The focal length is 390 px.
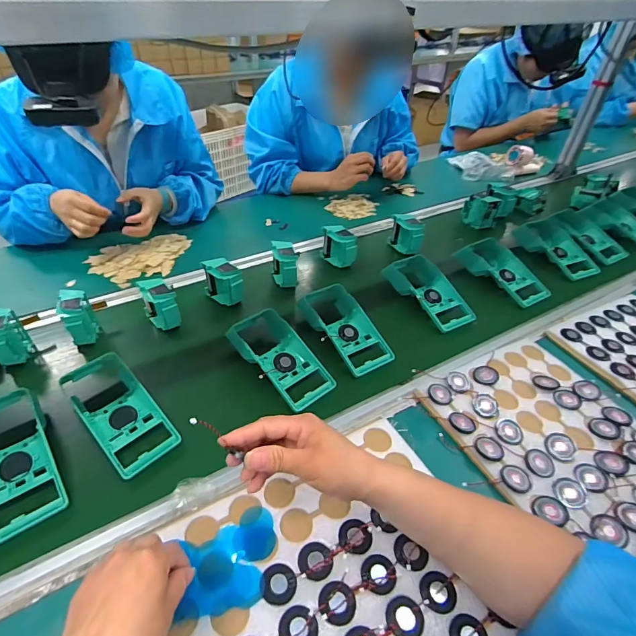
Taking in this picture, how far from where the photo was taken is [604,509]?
0.450 m

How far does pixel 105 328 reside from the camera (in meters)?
0.669

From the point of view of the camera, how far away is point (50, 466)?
1.461 feet

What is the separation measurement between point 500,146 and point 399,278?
4.423 feet

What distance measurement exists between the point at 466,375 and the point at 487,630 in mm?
322

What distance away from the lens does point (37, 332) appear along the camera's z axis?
0.650 metres

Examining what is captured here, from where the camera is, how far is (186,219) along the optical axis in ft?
3.128

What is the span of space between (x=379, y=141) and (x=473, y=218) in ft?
1.395

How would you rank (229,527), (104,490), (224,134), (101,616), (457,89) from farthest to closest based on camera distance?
(224,134) → (457,89) → (104,490) → (229,527) → (101,616)

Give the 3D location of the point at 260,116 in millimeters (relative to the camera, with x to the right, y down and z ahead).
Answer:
(-165, -569, 1107)

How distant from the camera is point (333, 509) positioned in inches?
16.42

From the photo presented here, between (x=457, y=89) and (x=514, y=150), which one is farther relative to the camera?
(x=457, y=89)

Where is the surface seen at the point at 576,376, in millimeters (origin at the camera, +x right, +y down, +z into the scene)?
(406, 93, 619)

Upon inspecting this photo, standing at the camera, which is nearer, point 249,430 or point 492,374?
point 249,430

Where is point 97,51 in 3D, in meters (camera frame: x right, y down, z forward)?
(-0.341, -0.411, 0.598)

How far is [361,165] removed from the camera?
1033mm

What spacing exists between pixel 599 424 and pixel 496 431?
0.152 metres

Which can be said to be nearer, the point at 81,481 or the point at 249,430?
the point at 249,430

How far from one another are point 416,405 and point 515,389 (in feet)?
0.516

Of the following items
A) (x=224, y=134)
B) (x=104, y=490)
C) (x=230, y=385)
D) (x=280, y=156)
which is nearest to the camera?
(x=104, y=490)

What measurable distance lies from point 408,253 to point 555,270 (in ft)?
1.040

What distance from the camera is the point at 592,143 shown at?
1.637m

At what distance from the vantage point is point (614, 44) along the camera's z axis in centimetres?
110.3
